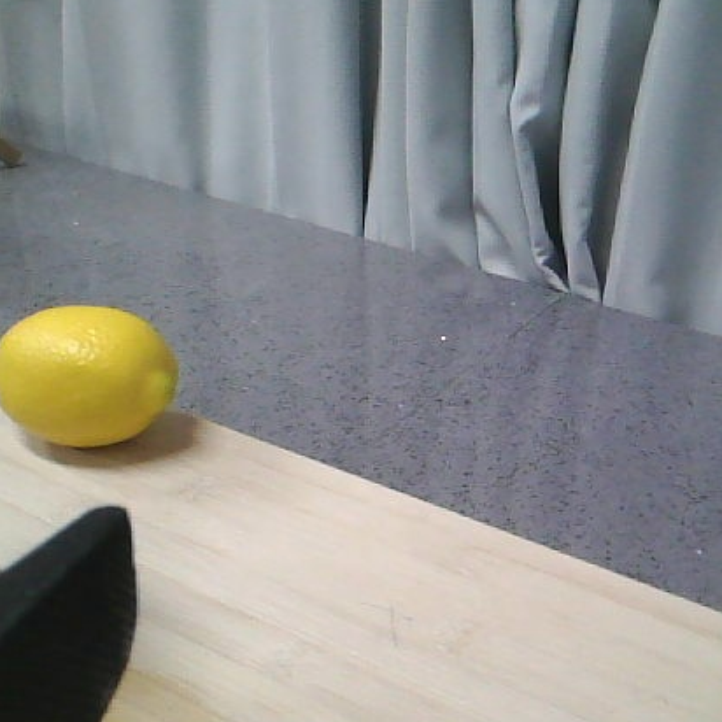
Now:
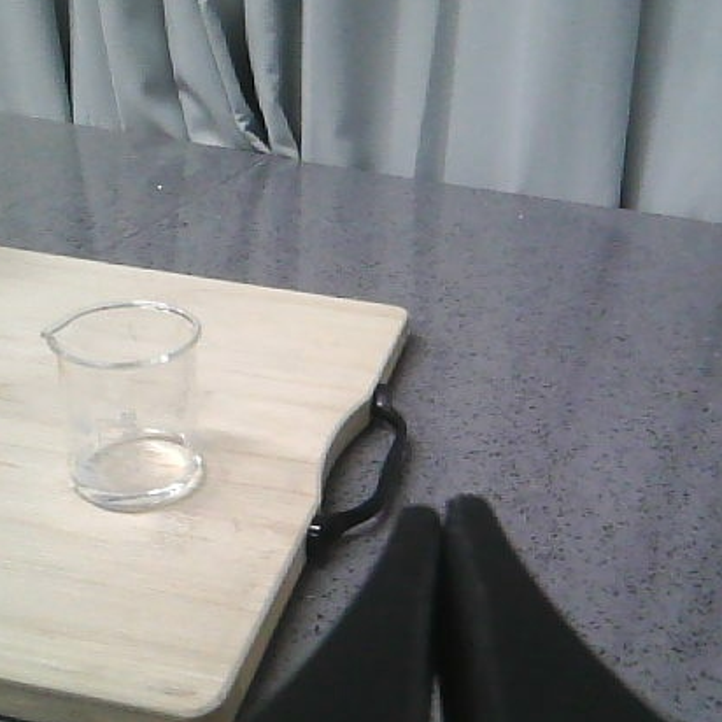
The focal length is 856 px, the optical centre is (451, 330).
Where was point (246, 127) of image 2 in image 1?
[544, 261]
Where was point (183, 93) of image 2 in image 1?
[479, 217]
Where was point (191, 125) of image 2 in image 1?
[484, 251]
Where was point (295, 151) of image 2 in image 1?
[596, 293]
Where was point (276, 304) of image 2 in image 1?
[577, 592]
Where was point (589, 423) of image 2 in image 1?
out of view
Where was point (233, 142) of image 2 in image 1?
[528, 276]
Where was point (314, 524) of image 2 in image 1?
out of view
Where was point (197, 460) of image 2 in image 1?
out of view
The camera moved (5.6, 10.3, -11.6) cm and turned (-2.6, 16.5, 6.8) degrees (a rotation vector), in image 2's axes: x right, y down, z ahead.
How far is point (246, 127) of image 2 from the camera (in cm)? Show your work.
In image 1: (544, 261)
Lens distortion: small
Corrected for the turn = (544, 261) rotated by (2.6, -16.5, -6.8) degrees = (284, 225)
Parallax in y = 225 - 127 = 98 px
Pixels from centre = 225 - 330 = -105 px
Depth = (focal length * move down - pixels from centre * move ahead) / parallax = (856 * 10.3 - (-105) * (-11.6)) / 98 = (8816.8 - 1218) / 98 = 7598.8 / 98 = 77.5 cm
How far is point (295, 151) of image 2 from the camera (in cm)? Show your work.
In image 1: (596, 293)
Lens distortion: small
Corrected for the turn = (596, 293) rotated by (2.6, -16.5, -6.8) degrees = (340, 252)
Parallax in y = 252 - 151 = 101 px
Pixels from centre = 252 - 330 = -78 px
Depth = (focal length * move down - pixels from centre * move ahead) / parallax = (856 * 10.3 - (-78) * (-11.6)) / 101 = (8816.8 - 904.8) / 101 = 7912 / 101 = 78.3 cm
